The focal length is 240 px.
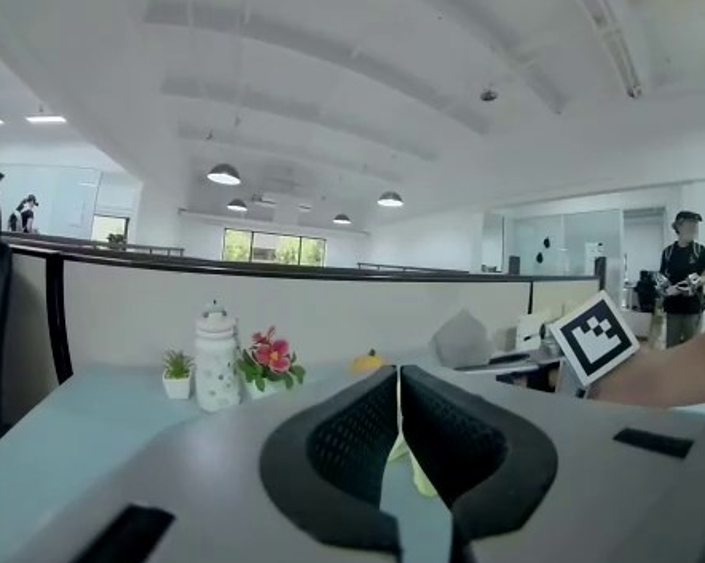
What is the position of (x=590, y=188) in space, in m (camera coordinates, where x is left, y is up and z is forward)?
(-3.380, 1.238, 2.250)

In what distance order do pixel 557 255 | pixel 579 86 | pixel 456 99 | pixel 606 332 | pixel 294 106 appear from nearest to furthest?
pixel 606 332 < pixel 579 86 < pixel 456 99 < pixel 294 106 < pixel 557 255

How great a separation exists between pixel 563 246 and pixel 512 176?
2.098 metres

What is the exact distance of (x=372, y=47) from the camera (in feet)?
7.129

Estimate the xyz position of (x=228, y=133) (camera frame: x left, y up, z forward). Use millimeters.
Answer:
(2602, 2869, 4135)

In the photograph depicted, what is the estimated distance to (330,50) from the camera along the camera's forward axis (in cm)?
228.6

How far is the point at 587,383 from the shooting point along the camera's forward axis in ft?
0.469

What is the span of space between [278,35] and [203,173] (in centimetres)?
442.1

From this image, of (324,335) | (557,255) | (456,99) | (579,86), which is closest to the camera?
(324,335)

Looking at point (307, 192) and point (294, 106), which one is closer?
point (294, 106)

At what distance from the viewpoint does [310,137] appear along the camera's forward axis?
438.1 cm

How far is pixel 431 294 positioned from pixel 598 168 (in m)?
3.736

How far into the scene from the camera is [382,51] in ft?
7.343

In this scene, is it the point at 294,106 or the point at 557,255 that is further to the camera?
the point at 557,255

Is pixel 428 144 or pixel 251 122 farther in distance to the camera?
pixel 428 144

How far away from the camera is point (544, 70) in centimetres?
173.0

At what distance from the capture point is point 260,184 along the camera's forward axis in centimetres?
590.6

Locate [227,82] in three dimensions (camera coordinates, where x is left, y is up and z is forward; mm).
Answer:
(2061, 2929, 2808)

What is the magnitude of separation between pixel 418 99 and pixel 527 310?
342.2cm

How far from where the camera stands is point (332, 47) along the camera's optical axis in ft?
7.424

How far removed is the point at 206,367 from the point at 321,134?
491.8 cm

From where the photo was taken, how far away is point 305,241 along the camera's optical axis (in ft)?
20.493

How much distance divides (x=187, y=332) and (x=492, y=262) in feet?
19.254
